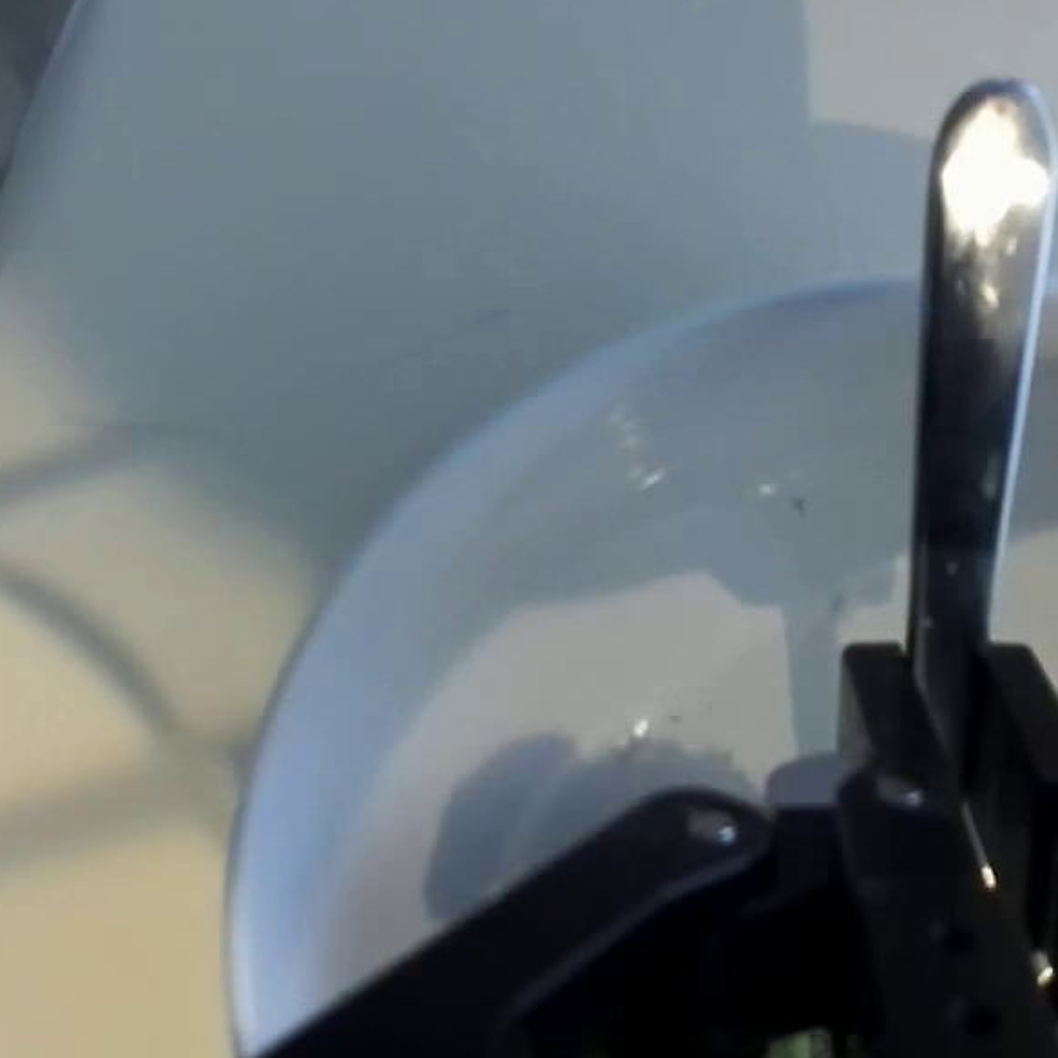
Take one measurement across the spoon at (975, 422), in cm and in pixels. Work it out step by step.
Physical size ≈ 1.2 cm
Edges: (918, 415), (1022, 428)
Size in the image = √((1022 - 918)² + (428 - 415)²) = 105 px
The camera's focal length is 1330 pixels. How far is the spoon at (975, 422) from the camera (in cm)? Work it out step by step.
Depth = focal length · physical size / size in the image = 1330 · 1.2 / 105 = 15.2 cm
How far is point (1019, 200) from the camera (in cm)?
14.8
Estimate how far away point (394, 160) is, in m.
0.209
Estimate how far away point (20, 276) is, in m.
0.211
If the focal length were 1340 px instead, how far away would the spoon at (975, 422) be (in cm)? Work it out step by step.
Depth = focal length · physical size / size in the image = 1340 · 1.2 / 105 = 15.3 cm
